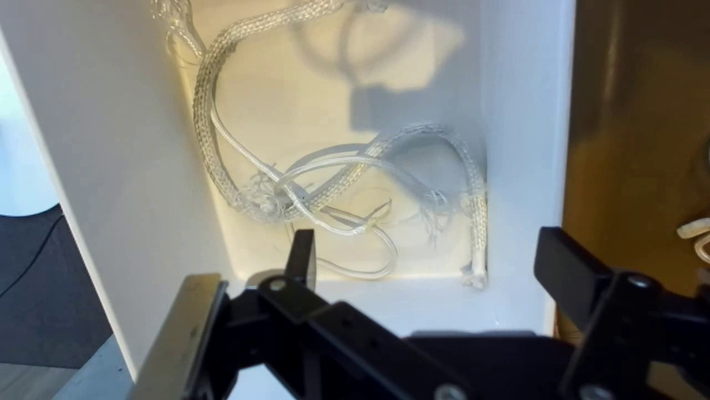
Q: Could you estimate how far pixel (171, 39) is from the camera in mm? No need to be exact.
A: around 356 mm
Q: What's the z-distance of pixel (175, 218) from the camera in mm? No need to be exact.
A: around 361 mm
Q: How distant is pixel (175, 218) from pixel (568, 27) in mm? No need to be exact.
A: around 324 mm
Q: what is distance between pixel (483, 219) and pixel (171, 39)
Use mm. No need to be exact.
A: around 323 mm
